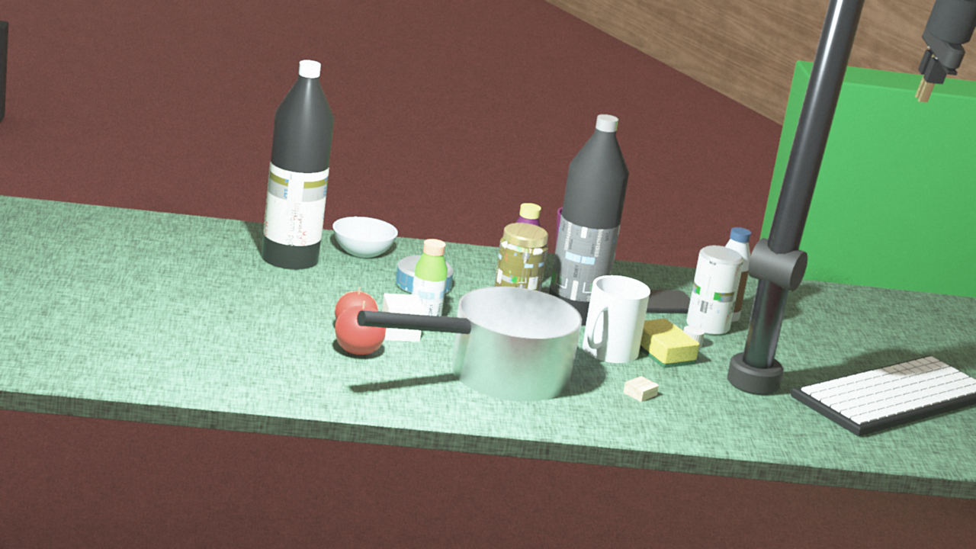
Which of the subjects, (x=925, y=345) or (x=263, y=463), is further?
(x=263, y=463)

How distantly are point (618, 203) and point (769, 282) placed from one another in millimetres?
265

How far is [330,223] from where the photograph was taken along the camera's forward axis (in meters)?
4.779

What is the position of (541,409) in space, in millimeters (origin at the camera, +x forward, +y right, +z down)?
(2530, 72, 180)

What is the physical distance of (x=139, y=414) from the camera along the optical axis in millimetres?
2399

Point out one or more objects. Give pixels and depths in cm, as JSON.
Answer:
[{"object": "block", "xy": [641, 389], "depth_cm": 259.2}]

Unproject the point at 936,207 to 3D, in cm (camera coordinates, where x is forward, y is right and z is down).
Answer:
(379.9, 90.3, -13.6)

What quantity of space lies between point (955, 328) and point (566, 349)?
30.74 inches

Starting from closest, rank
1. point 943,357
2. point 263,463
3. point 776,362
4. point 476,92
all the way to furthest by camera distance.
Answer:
point 776,362 → point 943,357 → point 263,463 → point 476,92

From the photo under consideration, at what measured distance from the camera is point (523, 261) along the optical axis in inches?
106.17

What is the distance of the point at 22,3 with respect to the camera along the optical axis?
6222mm

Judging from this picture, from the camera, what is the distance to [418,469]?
3.653m

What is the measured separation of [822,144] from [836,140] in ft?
3.924

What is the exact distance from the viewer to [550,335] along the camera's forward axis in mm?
2661

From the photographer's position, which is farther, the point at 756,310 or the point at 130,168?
the point at 130,168

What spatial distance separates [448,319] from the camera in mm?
2512

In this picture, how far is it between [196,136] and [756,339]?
2900 mm

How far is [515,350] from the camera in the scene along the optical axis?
2511mm
